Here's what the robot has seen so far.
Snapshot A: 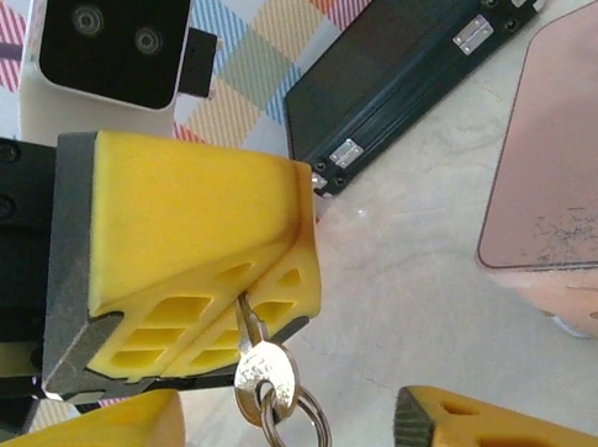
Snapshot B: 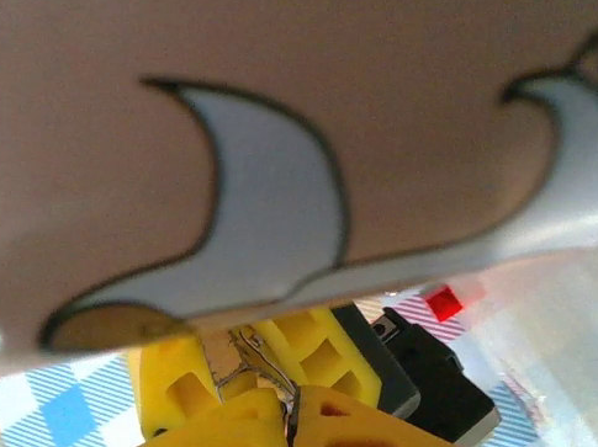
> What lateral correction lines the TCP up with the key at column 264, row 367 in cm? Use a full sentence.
Measured sideways from the fingers, the position of the key at column 264, row 367 is 0.5 centimeters to the left.
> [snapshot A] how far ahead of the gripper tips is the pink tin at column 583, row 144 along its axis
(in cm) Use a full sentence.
Projected onto the approach axis, the distance from the fingertips to the pink tin at column 583, row 144 comes to 16.4 centimeters.
